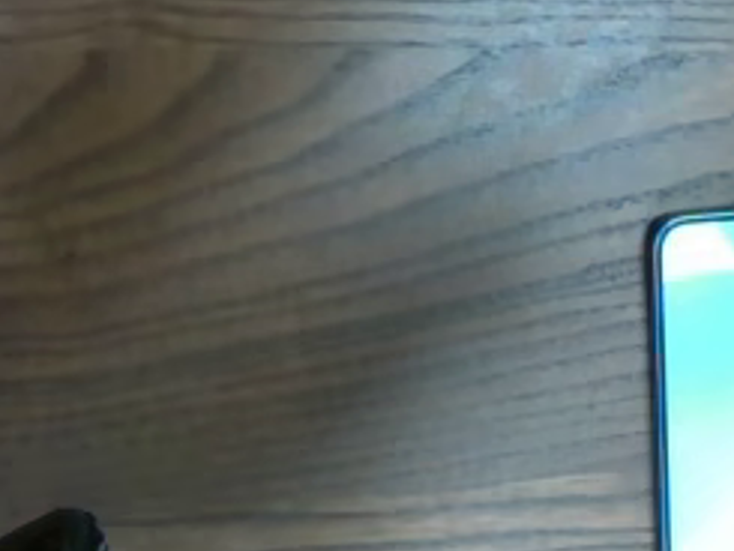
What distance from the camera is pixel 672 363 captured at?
258 millimetres

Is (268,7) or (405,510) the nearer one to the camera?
(268,7)

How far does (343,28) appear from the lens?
0.251 metres

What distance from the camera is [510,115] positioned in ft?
0.835

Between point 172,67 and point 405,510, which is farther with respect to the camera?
point 405,510

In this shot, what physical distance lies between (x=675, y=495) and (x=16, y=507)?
0.566ft

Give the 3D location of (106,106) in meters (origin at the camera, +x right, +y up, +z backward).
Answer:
(-0.062, 0.042, -0.256)

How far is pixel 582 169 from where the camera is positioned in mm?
257

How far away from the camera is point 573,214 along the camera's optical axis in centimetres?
25.9

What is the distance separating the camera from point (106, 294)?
0.265 meters

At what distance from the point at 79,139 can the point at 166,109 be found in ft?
0.071

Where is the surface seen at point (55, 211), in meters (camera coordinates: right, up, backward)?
(-0.074, 0.016, -0.262)

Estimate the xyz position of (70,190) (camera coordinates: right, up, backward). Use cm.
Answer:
(-7.1, 2.2, -26.0)

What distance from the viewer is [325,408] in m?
0.271

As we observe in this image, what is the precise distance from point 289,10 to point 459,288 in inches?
3.30

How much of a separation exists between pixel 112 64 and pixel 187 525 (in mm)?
121

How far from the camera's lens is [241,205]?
0.855 ft

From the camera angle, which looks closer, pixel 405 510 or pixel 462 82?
pixel 462 82

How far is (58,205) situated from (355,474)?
102 millimetres

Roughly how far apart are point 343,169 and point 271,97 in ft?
0.083

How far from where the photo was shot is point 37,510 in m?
0.277
